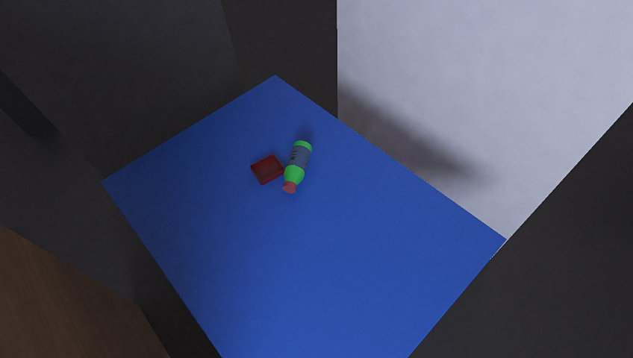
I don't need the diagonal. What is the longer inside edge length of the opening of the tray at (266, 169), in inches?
2.5
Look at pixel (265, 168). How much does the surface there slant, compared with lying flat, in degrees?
0
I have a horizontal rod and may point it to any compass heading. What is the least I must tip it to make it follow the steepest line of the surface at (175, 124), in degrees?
90
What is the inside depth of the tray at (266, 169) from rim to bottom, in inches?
0.5
